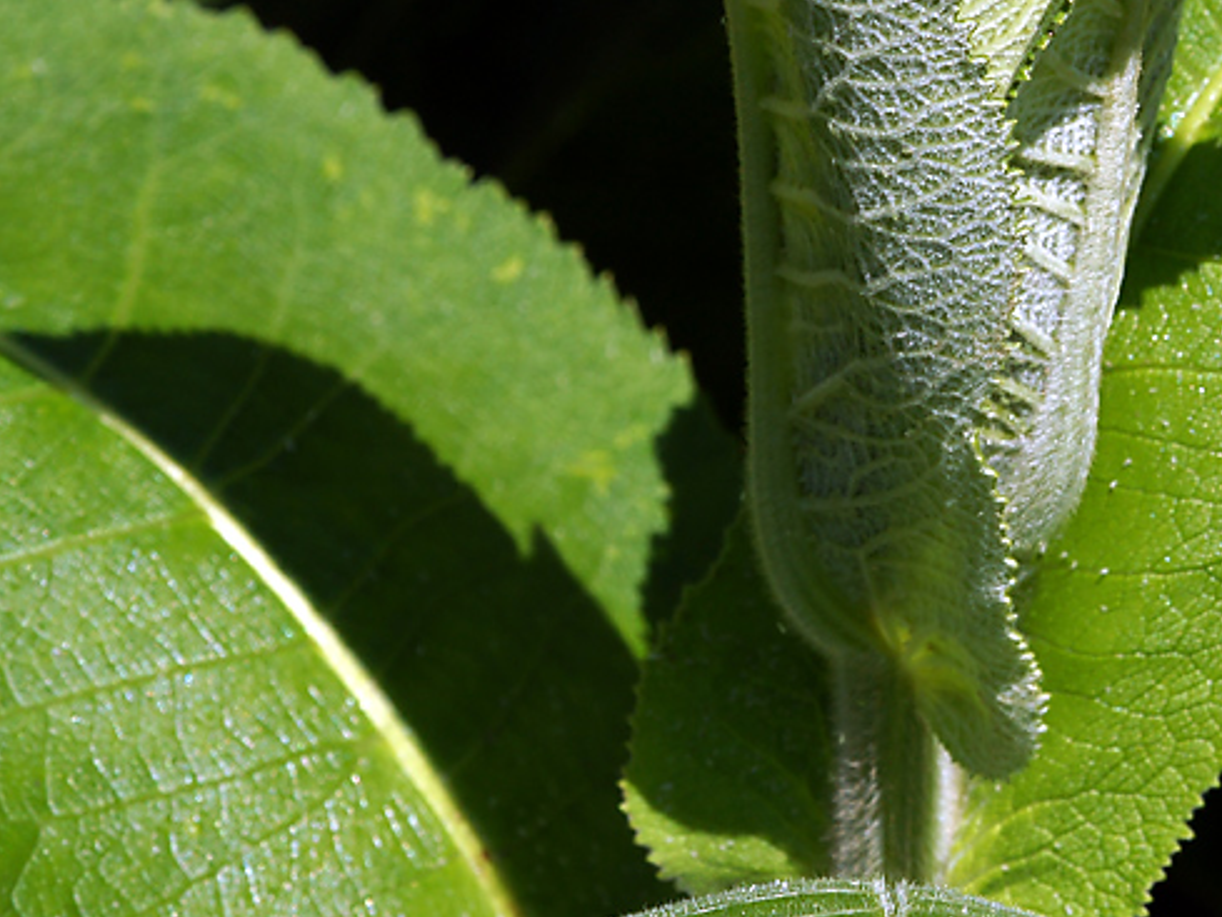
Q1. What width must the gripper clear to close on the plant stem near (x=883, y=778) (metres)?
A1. 0.010 metres, roughly.

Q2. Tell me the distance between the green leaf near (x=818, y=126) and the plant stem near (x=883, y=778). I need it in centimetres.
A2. About 7.5 centimetres apart.

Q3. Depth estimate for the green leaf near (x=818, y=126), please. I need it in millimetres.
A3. Depth: 317 millimetres.

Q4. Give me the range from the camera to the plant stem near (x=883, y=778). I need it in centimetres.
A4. The plant stem near (x=883, y=778) sits about 36.2 centimetres away.

